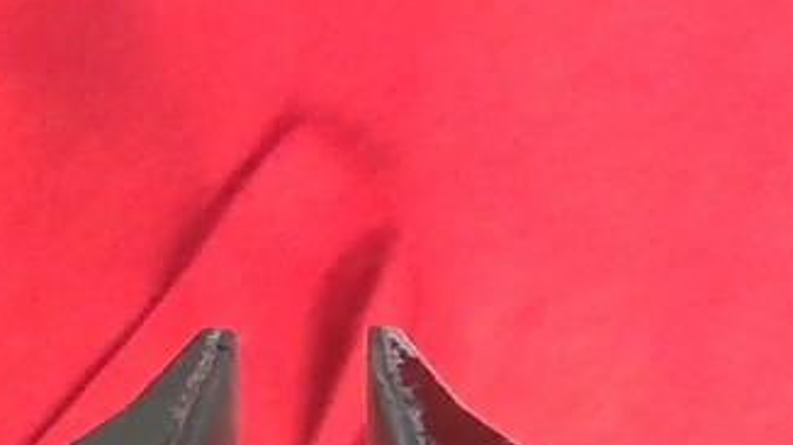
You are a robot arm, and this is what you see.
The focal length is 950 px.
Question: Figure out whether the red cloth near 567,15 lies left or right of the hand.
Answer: Right

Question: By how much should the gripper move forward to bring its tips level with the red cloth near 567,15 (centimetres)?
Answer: 8.5 centimetres

